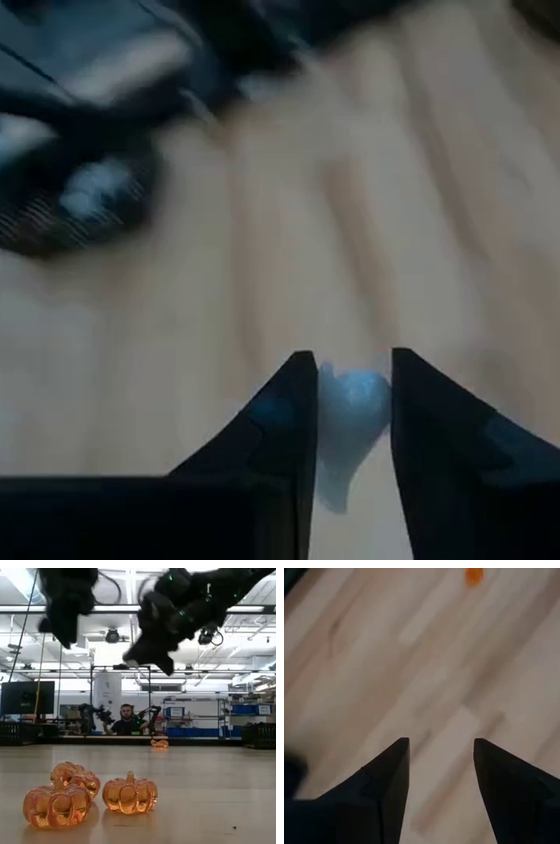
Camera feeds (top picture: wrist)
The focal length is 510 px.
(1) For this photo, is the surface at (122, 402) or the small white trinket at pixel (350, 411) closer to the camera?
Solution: the small white trinket at pixel (350, 411)
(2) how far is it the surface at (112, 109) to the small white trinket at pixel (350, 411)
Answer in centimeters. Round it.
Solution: around 48 centimeters
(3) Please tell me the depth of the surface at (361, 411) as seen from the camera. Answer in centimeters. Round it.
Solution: around 9 centimeters
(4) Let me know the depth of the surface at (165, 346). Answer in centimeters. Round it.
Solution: around 36 centimeters
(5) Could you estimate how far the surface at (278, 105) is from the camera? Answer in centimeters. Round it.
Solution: around 44 centimeters
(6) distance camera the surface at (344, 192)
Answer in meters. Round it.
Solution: around 0.36 meters
